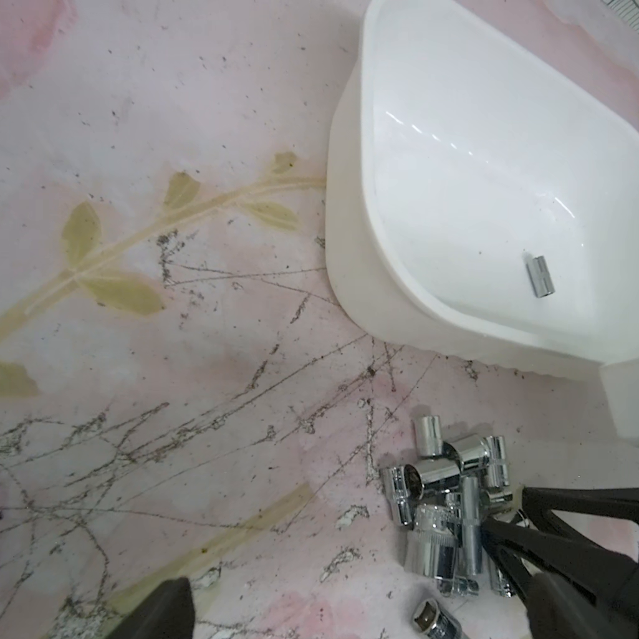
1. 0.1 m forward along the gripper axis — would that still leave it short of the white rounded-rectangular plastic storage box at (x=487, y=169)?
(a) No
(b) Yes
b
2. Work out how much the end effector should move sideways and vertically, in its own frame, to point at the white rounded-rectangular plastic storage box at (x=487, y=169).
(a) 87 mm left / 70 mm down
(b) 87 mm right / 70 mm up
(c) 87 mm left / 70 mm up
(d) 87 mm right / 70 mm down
b
